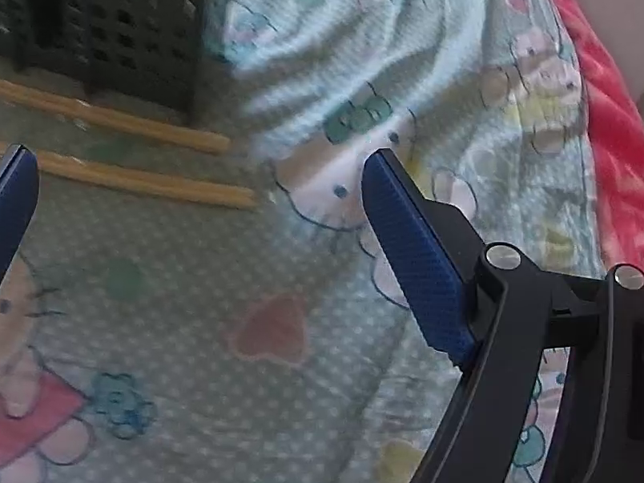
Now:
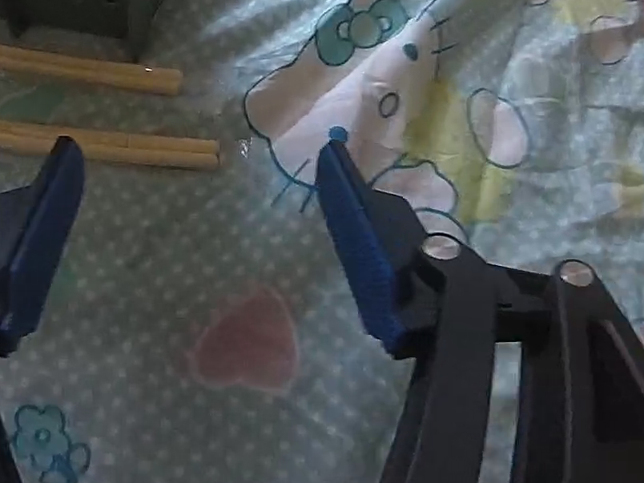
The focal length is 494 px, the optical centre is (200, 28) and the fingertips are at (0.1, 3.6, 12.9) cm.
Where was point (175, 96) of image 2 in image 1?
[222, 155]
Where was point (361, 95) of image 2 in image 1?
[356, 166]
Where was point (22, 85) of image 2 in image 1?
[101, 135]
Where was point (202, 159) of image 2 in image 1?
[241, 201]
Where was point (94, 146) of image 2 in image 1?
[161, 186]
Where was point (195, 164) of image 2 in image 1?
[236, 204]
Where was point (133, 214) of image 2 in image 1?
[190, 236]
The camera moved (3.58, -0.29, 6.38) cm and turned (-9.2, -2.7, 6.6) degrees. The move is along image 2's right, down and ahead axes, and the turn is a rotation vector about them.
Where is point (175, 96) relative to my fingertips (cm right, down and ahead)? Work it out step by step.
Same point in image 1: (222, 155)
Lens distortion: small
With the camera's turn undone = (222, 155) rotated by (9.2, 2.7, -6.6) degrees = (254, 69)
Parallax in x = 254 - 175 = 79 px
Pixels from centre = 254 - 200 = 54 px
Depth = (focal length * move right - pixels from centre * move ahead) / parallax = (494 * 3.58 - 54 * 6.38) / 79 = (1768.52 - 344.52) / 79 = 1424 / 79 = 18.0 cm
Right of the camera = (x - centre x) * depth / focal length = (175 - 200) * 18.0 / 494 = -0.9 cm
Down from the camera = (y - centre y) * depth / focal length = (96 - 28) * 18.0 / 494 = 2.5 cm
From the fingertips = (right, down, depth) - fingertips = (-0.9, 2.5, 18.0) - (0.1, 3.6, 12.9) = (-1.0, -1.1, 5.1) cm
If I closed now, would that point be between the fingertips? no
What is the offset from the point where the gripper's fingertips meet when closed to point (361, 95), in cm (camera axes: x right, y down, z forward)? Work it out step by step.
Same point in image 1: (356, 166)
Lens distortion: too large to triangulate
Depth ≈ 17.0 cm
Right of the camera ≈ 5.8 cm
Down from the camera ≈ 2.4 cm
From the fingertips = (right, down, depth) - fingertips = (5.8, 2.4, 17.0) - (0.1, 3.6, 12.9) = (5.7, -1.2, 4.1) cm
If I closed now, would that point be between the fingertips? no
